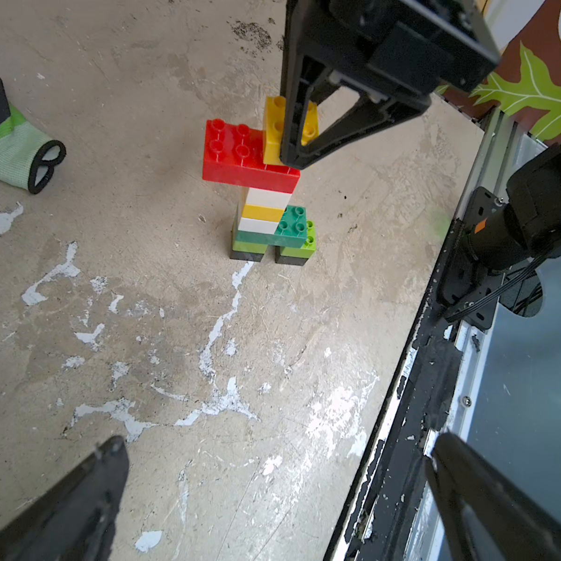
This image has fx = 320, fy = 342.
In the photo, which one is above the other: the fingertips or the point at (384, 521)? In the photo, the fingertips are above the point at (384, 521).
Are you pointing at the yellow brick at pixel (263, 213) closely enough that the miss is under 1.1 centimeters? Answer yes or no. no
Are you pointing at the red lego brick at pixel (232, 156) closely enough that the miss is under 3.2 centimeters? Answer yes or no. no
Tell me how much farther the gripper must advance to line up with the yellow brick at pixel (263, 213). 7.0 inches in the pointing direction.
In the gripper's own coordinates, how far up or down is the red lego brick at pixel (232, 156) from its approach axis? It's 2.4 inches up.
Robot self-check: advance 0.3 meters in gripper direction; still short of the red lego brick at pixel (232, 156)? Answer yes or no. no
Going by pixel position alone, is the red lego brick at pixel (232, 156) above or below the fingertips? In the photo, the red lego brick at pixel (232, 156) is above the fingertips.
